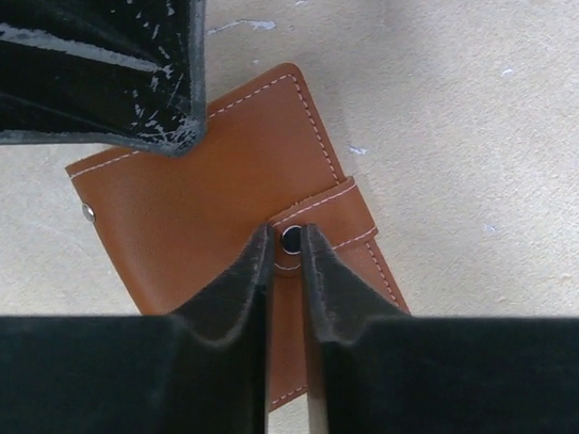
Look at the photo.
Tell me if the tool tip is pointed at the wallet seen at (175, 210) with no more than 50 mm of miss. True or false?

True.

